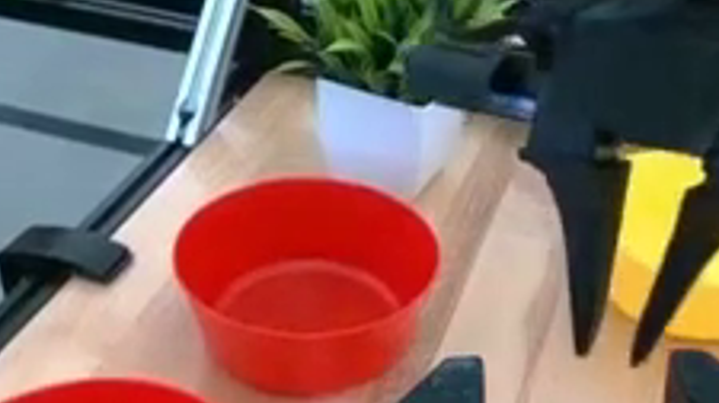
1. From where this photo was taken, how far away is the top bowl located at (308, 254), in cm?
52.3cm
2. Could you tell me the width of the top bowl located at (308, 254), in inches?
4.4in
